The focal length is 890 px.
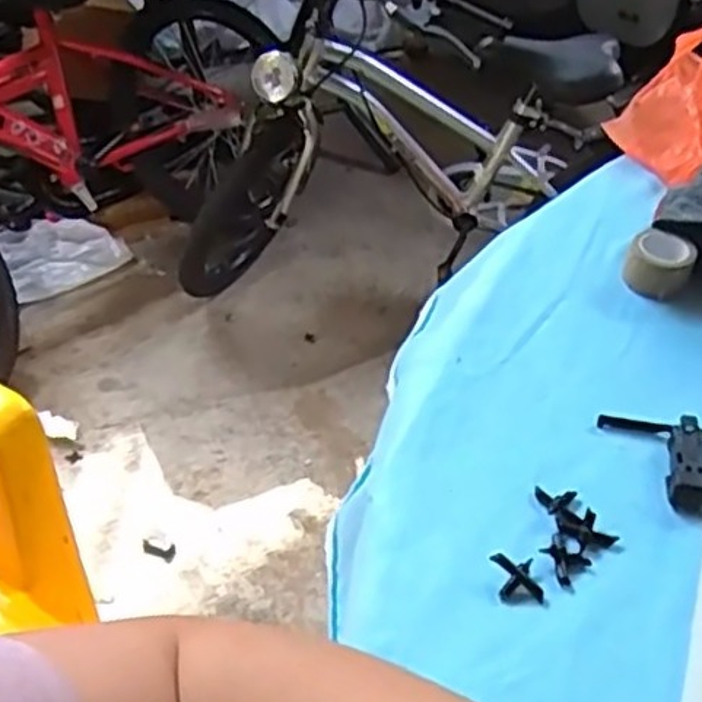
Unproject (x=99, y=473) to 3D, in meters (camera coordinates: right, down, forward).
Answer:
(-0.424, 0.207, 1.500)

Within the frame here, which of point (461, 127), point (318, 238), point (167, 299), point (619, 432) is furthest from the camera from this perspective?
point (318, 238)

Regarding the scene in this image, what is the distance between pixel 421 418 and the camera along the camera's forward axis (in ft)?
1.515

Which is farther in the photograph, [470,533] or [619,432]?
[619,432]

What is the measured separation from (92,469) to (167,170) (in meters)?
0.761

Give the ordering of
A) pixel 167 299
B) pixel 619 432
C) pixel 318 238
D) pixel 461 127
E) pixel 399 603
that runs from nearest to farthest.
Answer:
pixel 399 603 < pixel 619 432 < pixel 461 127 < pixel 167 299 < pixel 318 238

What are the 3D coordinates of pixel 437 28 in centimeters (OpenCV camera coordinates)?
(12.0, -45.1, 125.0)

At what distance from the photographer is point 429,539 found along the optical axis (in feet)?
1.331

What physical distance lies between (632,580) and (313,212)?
1.799 meters

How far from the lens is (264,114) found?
1635 mm

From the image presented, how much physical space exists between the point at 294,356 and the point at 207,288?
253 mm

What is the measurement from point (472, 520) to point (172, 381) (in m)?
1.315

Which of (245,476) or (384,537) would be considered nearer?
(384,537)

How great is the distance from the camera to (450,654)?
1.199 ft

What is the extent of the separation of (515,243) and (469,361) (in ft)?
0.413

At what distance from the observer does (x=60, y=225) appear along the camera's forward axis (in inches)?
76.29

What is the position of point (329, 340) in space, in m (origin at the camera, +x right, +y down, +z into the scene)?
(-0.044, -0.020, 1.773)

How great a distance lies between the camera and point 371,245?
1995 mm

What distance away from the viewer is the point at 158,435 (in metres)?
1.559

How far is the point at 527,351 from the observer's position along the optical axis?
0.496m

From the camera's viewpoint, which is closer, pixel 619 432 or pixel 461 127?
pixel 619 432

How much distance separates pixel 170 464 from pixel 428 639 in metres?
1.193

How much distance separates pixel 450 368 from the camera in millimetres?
484
